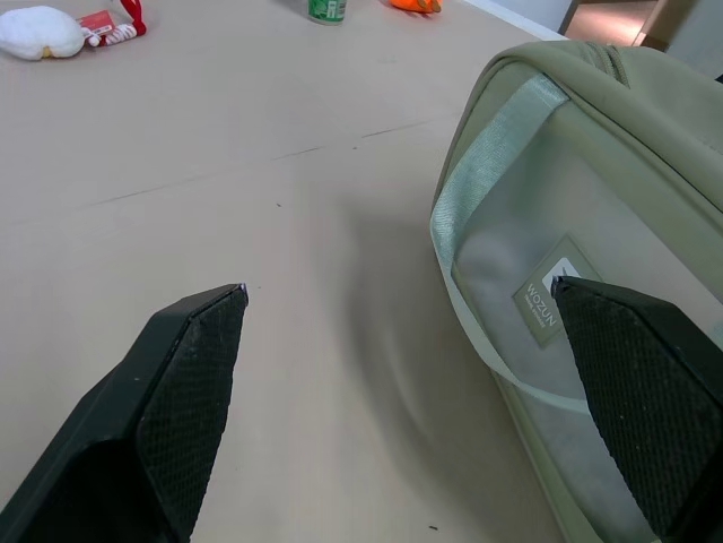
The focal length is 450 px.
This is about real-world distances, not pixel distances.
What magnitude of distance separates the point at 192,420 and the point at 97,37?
0.51 m

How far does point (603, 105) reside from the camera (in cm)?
17.2

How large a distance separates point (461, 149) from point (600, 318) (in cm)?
16.8

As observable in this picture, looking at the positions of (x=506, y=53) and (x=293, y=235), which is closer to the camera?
(x=506, y=53)

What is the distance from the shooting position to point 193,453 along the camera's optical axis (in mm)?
71

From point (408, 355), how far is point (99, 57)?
1.469 feet

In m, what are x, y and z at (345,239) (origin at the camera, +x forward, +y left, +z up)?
(0.310, 0.017, 0.022)

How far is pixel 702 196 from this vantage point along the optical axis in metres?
0.14

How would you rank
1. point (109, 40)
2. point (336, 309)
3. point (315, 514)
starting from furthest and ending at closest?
1. point (109, 40)
2. point (336, 309)
3. point (315, 514)

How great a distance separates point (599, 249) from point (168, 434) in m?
0.17

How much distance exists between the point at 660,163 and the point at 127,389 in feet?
0.54

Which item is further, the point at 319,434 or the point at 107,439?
the point at 319,434

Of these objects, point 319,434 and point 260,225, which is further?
point 260,225

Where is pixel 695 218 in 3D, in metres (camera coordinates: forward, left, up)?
(0.136, -0.100, 0.016)

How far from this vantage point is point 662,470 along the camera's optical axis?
0.221ft

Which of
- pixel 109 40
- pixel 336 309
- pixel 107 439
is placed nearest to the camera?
pixel 107 439

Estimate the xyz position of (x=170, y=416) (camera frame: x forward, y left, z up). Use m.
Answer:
(0.064, 0.029, -0.022)

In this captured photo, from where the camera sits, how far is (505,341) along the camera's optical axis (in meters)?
0.22

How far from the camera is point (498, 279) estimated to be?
0.23 metres

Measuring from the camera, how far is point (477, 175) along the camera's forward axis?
8.81 inches

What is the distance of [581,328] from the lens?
0.09 meters

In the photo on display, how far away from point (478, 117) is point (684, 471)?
19.5 cm

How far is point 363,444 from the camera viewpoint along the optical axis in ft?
0.70
